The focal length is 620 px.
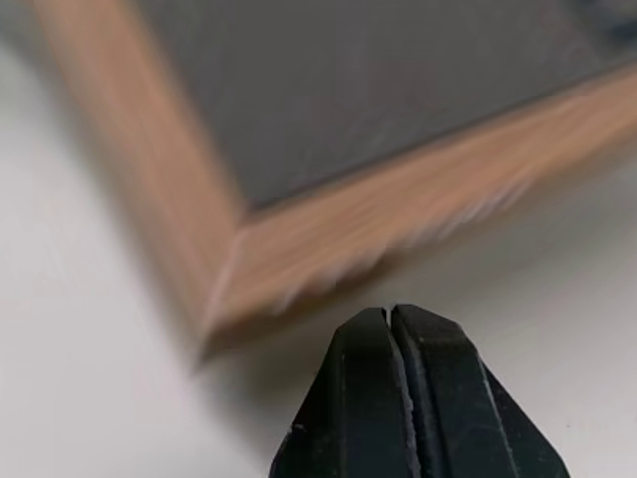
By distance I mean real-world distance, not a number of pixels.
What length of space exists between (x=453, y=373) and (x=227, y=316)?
0.088 feet

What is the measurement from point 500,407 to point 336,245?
2.6cm

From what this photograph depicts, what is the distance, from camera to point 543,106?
9.1cm

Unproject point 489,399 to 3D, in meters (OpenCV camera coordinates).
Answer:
(0.019, 0.018, 0.068)

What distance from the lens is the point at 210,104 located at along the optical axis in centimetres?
8.0

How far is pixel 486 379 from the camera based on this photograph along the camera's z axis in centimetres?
7.1

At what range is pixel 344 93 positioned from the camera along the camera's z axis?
86 millimetres

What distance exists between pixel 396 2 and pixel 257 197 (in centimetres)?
4.6

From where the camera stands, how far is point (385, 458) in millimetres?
61

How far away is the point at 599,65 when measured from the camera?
10.3cm

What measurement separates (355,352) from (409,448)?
0.047ft

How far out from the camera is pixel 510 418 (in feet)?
0.23

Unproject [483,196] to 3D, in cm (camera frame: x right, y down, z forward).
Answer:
(2.1, -0.5, 8.0)

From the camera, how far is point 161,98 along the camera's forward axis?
0.08 metres

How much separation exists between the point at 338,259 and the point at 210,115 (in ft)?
0.08

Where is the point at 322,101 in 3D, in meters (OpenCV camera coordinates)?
(0.001, -0.018, 0.084)

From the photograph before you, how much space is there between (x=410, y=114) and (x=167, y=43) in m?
0.03

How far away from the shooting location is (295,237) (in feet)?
0.24
